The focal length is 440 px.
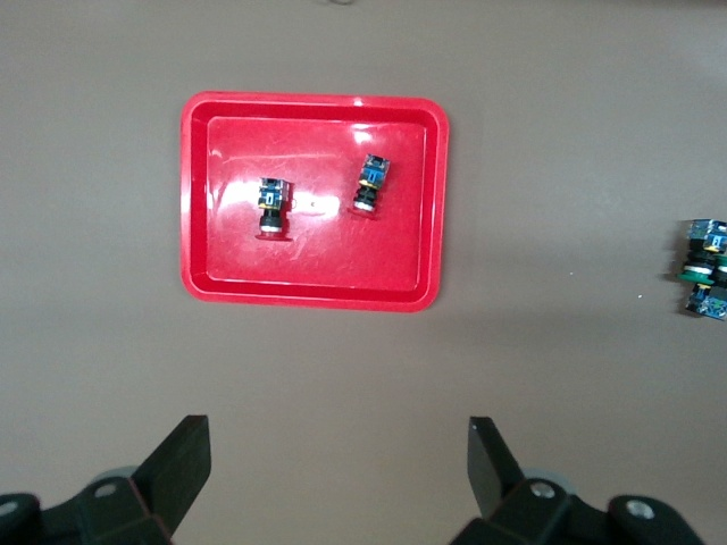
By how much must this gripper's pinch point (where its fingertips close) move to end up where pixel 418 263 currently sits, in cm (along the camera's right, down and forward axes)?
(7.8, -8.0, 41.5)

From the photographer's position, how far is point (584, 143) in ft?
1.821

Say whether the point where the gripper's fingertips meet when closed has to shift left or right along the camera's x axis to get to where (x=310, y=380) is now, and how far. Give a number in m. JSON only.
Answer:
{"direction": "left", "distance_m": 0.067}

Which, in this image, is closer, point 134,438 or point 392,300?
point 392,300

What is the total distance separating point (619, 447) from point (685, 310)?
204mm

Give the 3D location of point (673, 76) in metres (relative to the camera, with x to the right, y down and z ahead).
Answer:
(0.380, -0.249, 0.542)

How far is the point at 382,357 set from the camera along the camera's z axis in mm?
595

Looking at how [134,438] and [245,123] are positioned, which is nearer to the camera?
[245,123]

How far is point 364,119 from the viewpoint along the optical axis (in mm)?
560

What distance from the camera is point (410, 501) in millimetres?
615

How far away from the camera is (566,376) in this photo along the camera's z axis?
58.8 cm

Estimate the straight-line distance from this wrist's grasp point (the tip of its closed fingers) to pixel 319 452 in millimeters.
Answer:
487

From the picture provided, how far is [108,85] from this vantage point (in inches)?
22.46

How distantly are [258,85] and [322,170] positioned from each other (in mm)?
136

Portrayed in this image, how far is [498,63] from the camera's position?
54.8cm

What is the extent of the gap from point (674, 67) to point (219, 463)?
0.793 meters

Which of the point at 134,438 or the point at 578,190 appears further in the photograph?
the point at 134,438

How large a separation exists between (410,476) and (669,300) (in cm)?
41.9

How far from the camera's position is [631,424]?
1.942 feet

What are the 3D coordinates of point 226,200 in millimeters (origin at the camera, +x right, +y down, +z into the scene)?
(-186, -102, 582)

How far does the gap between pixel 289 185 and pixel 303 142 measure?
0.060m

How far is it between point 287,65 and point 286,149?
105mm

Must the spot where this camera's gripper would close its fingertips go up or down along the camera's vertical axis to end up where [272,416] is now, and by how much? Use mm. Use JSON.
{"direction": "down", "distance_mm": 131}

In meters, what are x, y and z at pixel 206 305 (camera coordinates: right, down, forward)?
(-0.219, 0.039, 0.598)

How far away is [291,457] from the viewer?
0.615 meters
